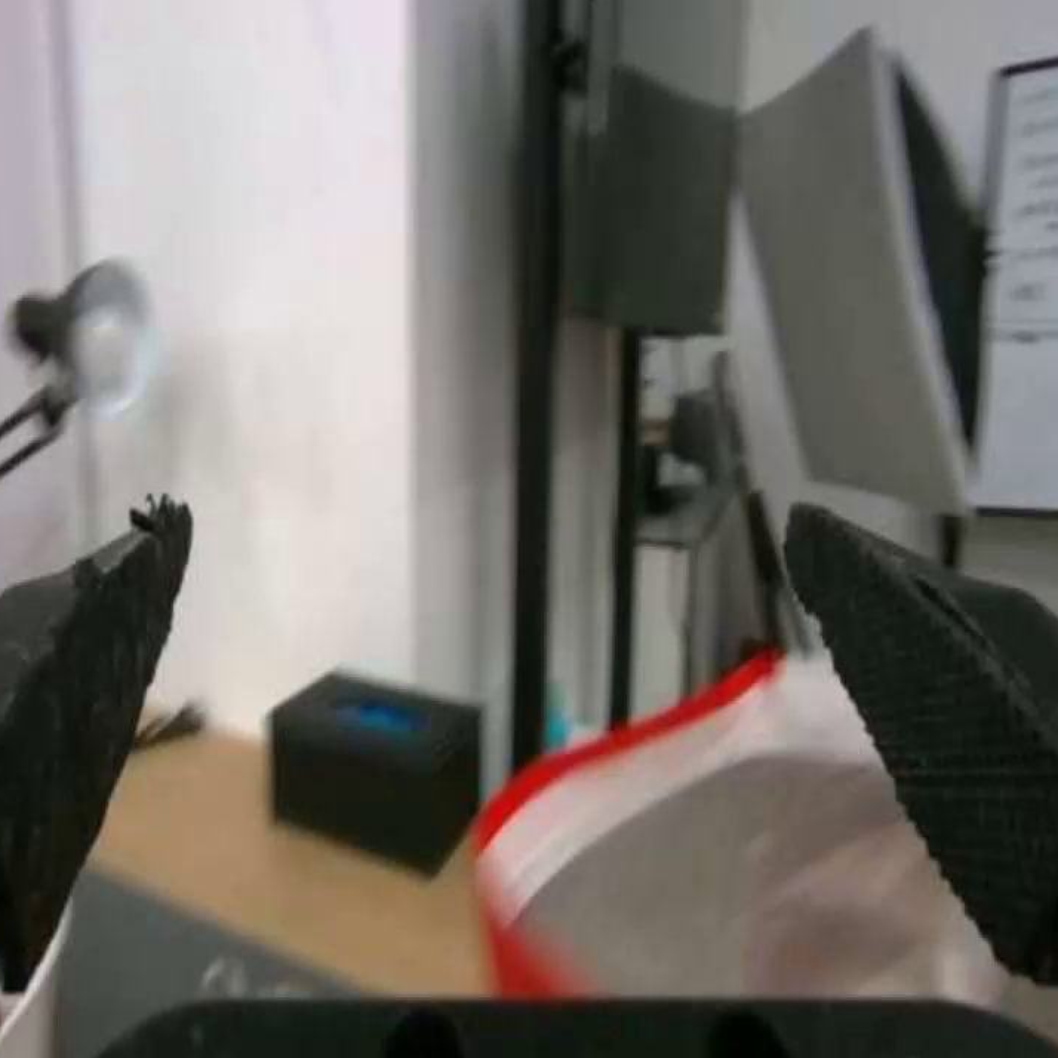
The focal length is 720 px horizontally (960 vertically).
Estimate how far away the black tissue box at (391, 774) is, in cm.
74.0
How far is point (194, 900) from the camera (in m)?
0.659
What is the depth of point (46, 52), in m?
0.981
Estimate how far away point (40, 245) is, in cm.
103.0
